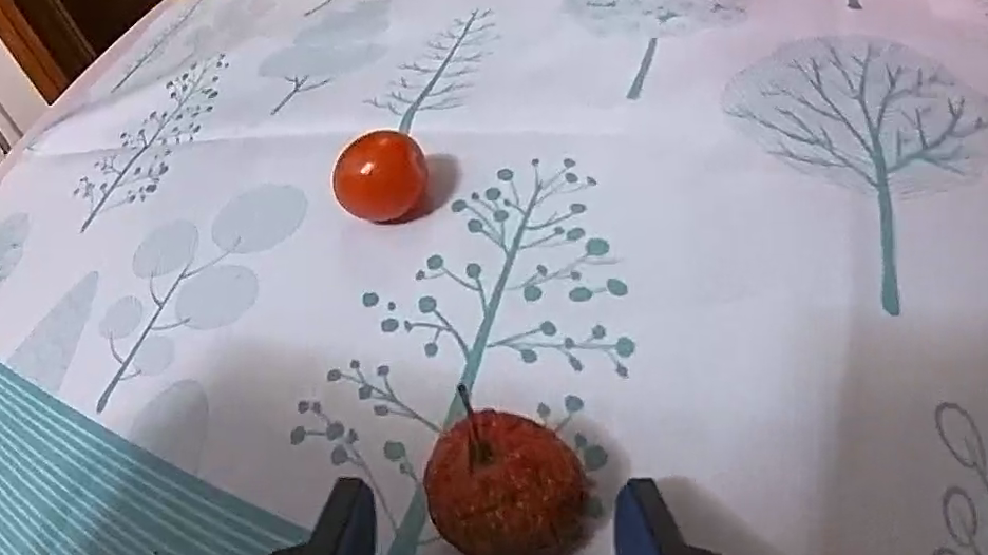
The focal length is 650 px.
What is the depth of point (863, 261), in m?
0.148
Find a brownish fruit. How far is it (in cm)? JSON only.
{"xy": [506, 486], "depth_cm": 11.4}
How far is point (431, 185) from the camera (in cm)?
20.7
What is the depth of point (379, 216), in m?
0.195
